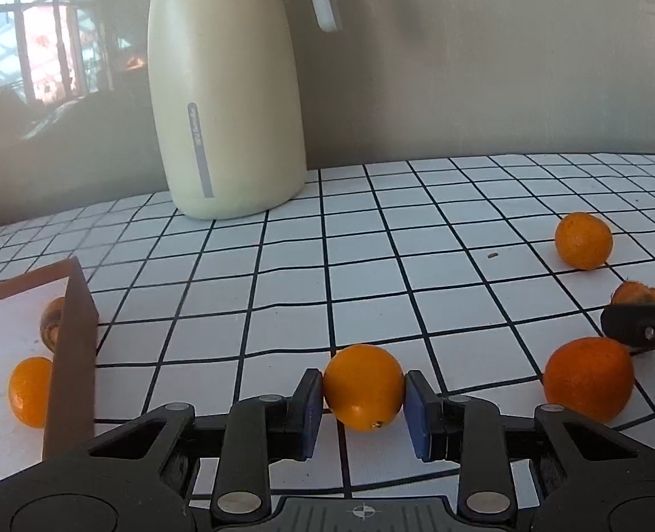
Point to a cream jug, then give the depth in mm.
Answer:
[226, 74], 305 mm

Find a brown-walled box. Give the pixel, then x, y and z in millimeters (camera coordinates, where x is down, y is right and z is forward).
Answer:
[72, 357], at (43, -127, 180)

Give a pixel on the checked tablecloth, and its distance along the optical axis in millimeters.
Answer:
(421, 249), 290 millimeters

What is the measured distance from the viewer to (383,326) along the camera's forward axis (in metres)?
0.225

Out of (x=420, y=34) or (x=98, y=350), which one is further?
(x=420, y=34)

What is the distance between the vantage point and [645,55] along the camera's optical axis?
0.408m

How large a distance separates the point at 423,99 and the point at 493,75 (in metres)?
0.091

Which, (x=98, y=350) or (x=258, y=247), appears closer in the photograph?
(x=98, y=350)

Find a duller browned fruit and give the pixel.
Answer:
(52, 323)

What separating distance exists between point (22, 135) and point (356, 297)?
0.511 m

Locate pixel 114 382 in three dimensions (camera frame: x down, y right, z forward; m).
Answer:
(0.062, -0.117, 0.205)

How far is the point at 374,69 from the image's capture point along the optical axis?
437 millimetres

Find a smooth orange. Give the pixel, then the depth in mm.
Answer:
(362, 388), 140 mm

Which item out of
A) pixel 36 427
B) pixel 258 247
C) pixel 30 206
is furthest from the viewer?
pixel 30 206

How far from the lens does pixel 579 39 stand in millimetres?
407

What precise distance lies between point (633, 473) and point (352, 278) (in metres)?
0.219

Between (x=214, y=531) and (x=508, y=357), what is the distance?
0.174m

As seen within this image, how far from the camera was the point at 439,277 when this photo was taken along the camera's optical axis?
0.258 m

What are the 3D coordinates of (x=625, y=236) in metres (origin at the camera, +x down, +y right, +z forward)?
(-0.025, 0.234, 0.277)

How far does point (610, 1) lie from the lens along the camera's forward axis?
377 mm

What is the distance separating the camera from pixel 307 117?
1.511ft

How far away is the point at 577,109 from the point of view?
1.486ft
